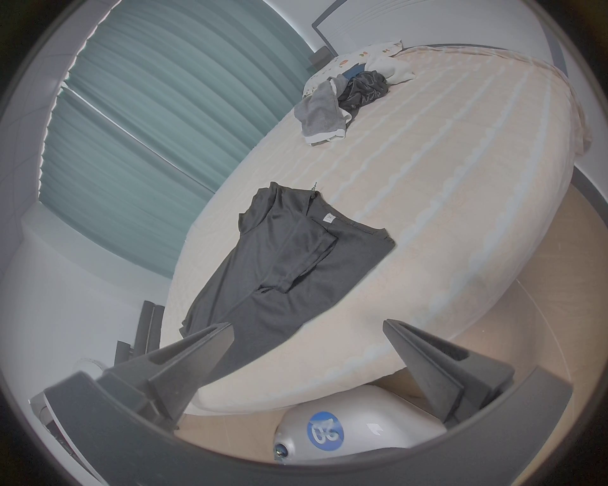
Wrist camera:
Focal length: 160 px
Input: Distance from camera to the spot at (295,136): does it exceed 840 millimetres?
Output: no
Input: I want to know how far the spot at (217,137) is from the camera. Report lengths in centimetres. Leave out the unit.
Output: 126.5
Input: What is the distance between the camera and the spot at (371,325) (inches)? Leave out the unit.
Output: 6.3
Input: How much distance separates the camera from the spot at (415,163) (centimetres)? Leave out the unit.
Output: 20.5
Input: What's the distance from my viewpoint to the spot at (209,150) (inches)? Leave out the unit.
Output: 51.6
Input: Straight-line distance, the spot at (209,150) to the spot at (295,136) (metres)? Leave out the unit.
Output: 1.208
